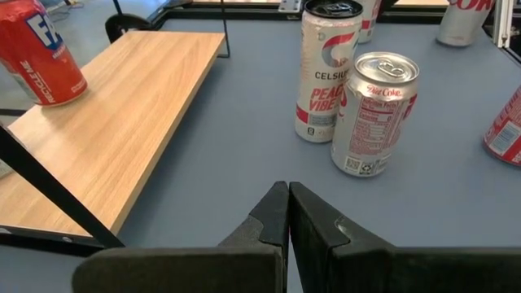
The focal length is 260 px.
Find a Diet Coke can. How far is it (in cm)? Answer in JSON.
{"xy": [374, 114], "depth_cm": 23.0}
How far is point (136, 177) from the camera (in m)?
0.245
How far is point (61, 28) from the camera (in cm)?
275.7
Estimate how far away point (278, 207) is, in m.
0.080
